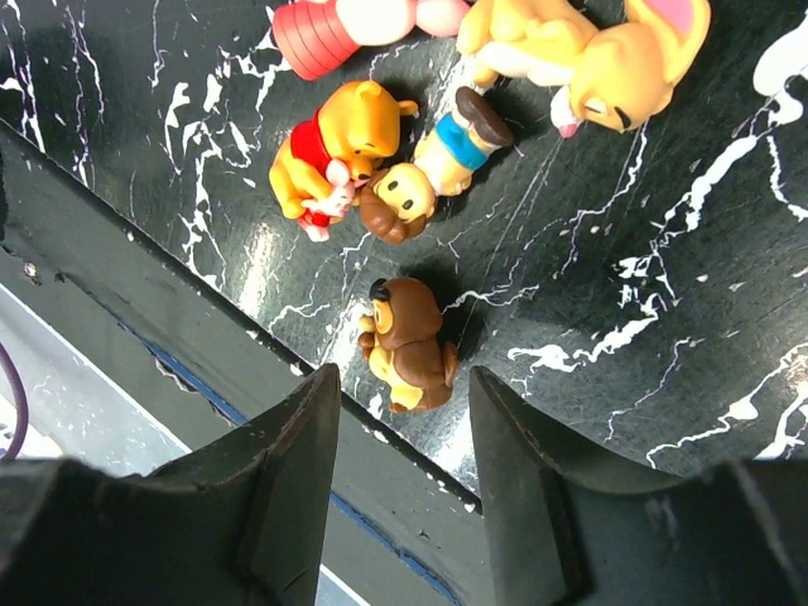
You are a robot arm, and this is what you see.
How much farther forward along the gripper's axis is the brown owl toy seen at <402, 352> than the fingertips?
Approximately 0.011m.
